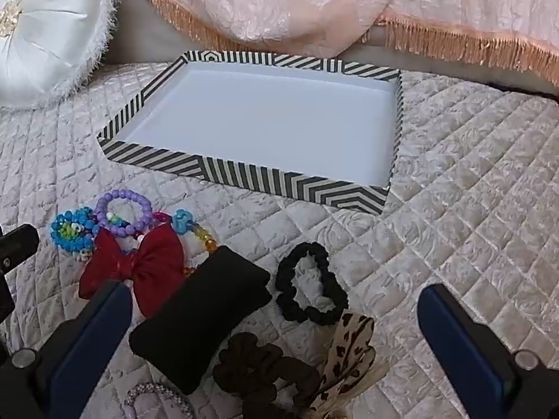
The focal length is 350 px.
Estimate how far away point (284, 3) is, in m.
0.461
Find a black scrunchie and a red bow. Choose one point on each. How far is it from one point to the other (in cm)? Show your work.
Black scrunchie: pixel (292, 310), depth ~ 24.2 cm
Red bow: pixel (154, 267), depth ~ 26.6 cm
Difference in the image plane ~ 11.4 cm
Depth difference = 26.6 - 24.2 = 2.4 cm
Straight-line distance = sqrt(difference in the image plane**2 + depth difference**2) = sqrt(11.4**2 + 2.4**2) = 11.6 cm
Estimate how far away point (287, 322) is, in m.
0.244
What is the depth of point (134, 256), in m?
0.271
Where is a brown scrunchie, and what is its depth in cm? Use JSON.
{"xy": [248, 369], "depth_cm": 20.3}
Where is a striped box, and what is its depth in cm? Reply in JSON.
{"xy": [336, 193], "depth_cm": 30.7}
